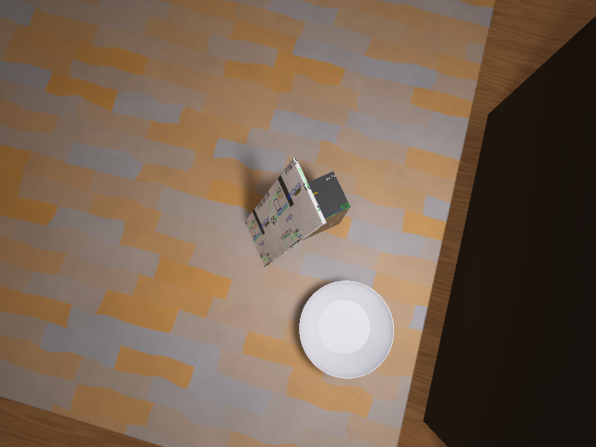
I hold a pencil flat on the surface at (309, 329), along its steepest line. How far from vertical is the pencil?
46 deg
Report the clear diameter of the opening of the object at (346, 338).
5.3 inches
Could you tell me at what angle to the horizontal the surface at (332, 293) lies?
43 deg
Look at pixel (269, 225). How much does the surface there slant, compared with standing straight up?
24 deg
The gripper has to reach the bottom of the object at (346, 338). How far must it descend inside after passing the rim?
1.2 inches
